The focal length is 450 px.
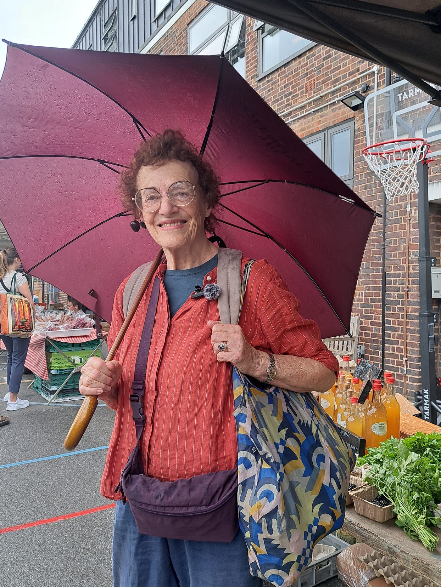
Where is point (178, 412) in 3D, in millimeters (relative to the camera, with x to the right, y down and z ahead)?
(-127, 362, 1349)

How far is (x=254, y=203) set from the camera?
6.28ft

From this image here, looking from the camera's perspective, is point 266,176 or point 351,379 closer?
point 266,176

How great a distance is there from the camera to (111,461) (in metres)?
1.47

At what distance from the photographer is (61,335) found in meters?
7.25

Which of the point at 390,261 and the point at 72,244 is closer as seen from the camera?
the point at 72,244

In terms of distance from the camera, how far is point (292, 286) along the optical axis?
2.10 m

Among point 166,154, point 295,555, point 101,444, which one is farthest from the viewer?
point 101,444

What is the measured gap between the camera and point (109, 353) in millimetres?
1524

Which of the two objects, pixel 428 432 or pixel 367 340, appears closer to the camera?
pixel 428 432

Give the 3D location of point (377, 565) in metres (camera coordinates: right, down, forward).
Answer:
(0.90, 1.56, 2.54)

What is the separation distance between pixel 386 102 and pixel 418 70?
14.0 ft

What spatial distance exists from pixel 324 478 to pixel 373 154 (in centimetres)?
504

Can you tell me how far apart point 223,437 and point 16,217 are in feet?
4.73

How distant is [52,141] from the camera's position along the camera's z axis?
1.79 meters

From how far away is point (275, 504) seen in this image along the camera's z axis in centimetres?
118

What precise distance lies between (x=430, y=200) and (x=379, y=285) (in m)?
1.40

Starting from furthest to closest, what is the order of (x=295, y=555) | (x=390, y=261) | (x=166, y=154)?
(x=390, y=261) → (x=166, y=154) → (x=295, y=555)

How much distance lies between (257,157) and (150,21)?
1357 cm

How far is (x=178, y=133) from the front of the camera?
61.6 inches

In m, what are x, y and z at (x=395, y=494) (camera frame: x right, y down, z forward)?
(0.75, 0.87, 1.92)

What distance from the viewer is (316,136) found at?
7.69m

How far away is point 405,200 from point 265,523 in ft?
19.0
